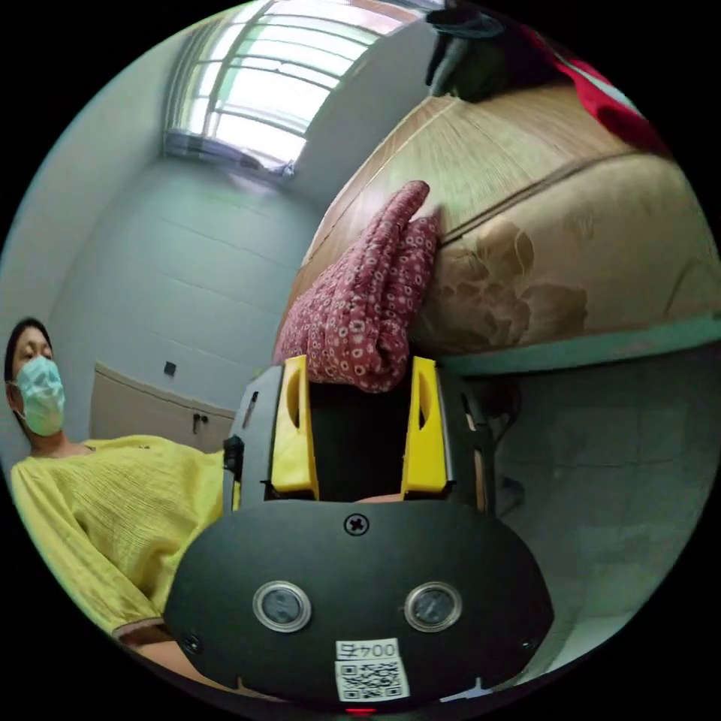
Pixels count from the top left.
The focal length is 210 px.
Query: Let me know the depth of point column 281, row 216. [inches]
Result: 72.8 inches, roughly.
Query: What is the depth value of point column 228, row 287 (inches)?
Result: Looks like 61.5 inches.
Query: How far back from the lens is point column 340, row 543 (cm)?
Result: Point column 340, row 543 sits about 4.1 centimetres away.
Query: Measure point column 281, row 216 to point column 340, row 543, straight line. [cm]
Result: Close to 262.2 centimetres.
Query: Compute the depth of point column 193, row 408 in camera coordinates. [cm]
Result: Somewhere near 137.0 centimetres.
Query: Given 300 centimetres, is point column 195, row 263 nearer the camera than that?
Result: yep
